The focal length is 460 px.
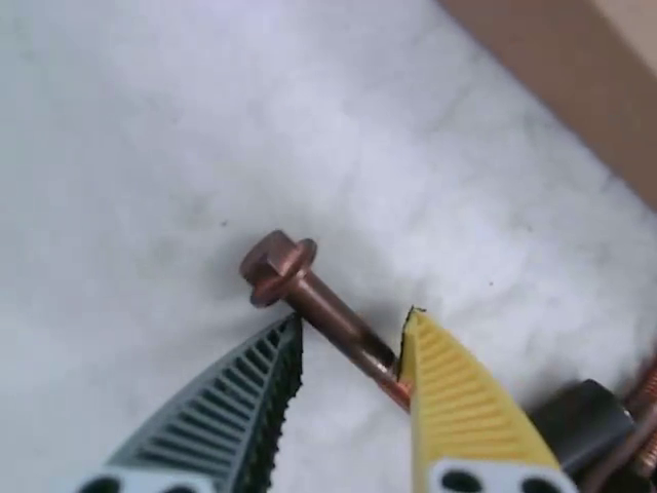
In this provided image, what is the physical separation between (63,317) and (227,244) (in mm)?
44

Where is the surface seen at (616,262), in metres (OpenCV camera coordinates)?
(0.092, 0.005, 0.149)

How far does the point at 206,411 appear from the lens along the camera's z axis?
0.09 m

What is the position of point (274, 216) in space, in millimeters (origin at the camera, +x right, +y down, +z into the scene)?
(-15, -8, 125)

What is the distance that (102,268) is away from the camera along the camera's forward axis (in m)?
0.12

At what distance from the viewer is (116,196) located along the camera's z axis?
11.6cm

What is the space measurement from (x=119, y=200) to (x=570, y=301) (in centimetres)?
13.6

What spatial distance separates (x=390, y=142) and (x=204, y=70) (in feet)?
0.17

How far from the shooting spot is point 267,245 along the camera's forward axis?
111 mm

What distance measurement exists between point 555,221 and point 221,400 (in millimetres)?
110

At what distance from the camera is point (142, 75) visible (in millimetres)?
114

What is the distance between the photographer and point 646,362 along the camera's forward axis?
0.511 ft

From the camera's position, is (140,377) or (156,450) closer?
(156,450)

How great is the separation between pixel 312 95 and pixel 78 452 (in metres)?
0.11

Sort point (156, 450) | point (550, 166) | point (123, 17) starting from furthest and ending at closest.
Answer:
point (550, 166) → point (123, 17) → point (156, 450)

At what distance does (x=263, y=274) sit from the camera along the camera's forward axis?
0.361 feet

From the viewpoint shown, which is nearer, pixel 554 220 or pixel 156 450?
pixel 156 450

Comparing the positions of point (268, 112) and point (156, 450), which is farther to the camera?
point (268, 112)

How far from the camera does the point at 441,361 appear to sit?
0.11 meters

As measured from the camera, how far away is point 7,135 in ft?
0.36

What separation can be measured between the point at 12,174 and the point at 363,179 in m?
0.09

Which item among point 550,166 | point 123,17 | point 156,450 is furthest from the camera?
point 550,166

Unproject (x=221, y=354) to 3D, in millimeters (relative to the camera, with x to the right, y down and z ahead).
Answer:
(-30, 29, 127)
